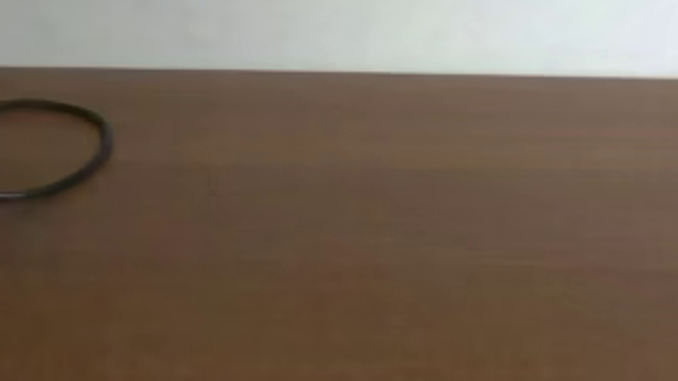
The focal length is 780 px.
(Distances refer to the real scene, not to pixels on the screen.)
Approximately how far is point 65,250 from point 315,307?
0.458 feet

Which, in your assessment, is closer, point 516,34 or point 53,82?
point 53,82

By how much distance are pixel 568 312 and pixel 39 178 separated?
0.312 m

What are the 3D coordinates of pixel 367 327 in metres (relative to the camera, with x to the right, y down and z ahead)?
(0.012, 0.065, 0.375)

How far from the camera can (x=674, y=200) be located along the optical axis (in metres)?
0.496

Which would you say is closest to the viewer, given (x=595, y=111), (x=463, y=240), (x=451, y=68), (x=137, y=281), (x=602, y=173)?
(x=137, y=281)

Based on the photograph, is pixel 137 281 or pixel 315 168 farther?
pixel 315 168

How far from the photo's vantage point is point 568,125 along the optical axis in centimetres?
57.2

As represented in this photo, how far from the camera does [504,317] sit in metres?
0.389

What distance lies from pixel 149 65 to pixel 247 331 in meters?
0.327

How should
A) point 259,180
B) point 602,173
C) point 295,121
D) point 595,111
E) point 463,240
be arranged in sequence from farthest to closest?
1. point 595,111
2. point 295,121
3. point 602,173
4. point 259,180
5. point 463,240

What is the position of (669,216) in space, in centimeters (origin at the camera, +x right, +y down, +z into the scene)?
(19.0, 1.5, 48.0)

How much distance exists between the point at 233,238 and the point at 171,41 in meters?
0.247

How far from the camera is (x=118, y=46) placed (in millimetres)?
611

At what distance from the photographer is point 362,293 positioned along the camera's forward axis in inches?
15.60

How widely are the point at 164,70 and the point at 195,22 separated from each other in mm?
47

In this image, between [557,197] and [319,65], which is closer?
[557,197]

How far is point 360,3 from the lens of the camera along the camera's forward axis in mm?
609

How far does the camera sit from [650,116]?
0.595 metres

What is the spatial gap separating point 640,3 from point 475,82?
0.449 feet

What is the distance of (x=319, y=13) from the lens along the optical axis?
61.0cm

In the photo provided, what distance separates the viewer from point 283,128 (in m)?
0.546

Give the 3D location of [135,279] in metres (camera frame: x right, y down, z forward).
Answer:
(-0.105, 0.045, 0.391)
